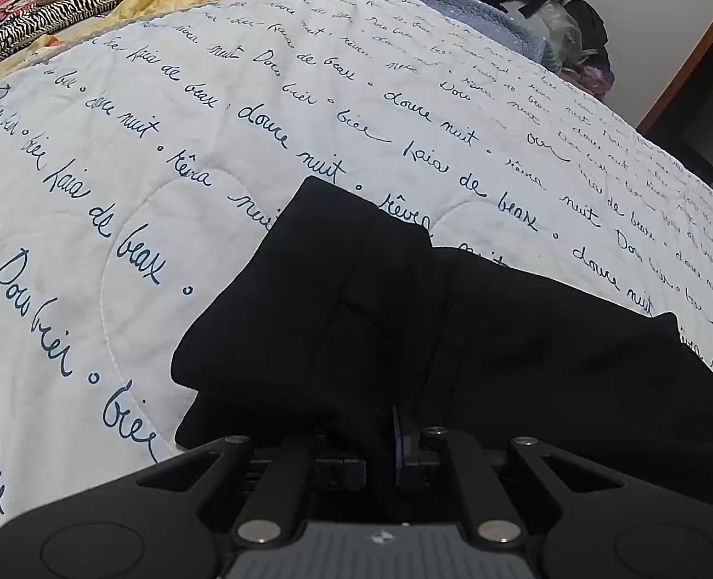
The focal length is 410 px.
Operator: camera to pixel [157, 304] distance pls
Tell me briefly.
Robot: The camera is separated from pixel [157, 304] by 19.2 centimetres.
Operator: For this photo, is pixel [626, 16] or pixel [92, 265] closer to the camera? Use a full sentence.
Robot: Of pixel [626, 16] and pixel [92, 265], the camera is closer to pixel [92, 265].
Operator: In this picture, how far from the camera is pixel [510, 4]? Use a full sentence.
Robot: From the look of it, pixel [510, 4] is 148.1 centimetres from the camera.
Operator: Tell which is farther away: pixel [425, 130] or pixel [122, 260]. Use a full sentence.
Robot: Of pixel [425, 130] and pixel [122, 260], the more remote from the camera is pixel [425, 130].
